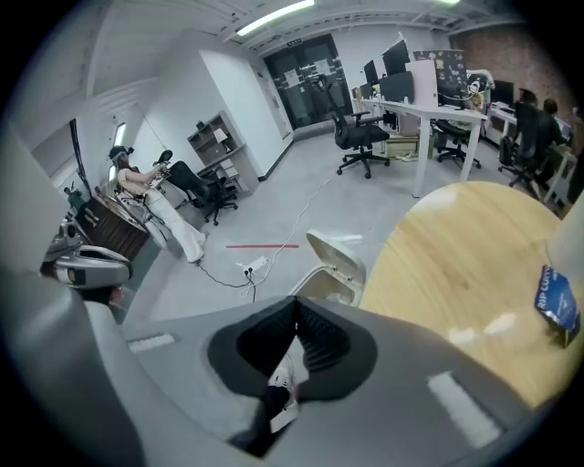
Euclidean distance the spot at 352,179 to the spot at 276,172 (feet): 4.7
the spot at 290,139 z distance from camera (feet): 11.4
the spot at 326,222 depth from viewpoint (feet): 3.9
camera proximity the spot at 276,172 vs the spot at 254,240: spot at 254,240
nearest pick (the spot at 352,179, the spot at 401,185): spot at 401,185
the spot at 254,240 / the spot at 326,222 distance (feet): 2.4
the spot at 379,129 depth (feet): 4.1
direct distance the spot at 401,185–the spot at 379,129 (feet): 2.4
